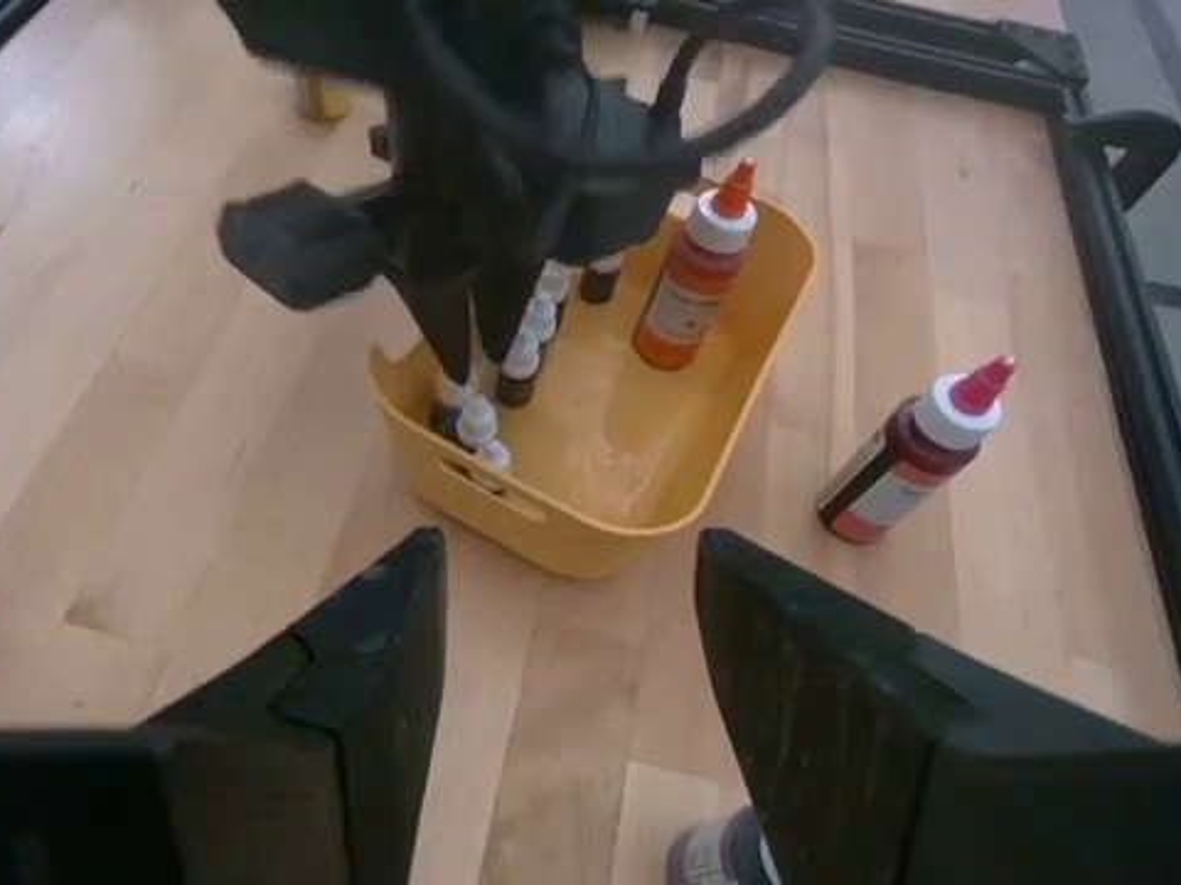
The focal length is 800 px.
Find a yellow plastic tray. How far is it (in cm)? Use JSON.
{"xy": [621, 438], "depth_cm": 39.3}
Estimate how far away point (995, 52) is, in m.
0.605
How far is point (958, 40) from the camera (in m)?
0.607
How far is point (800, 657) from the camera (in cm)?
7.5
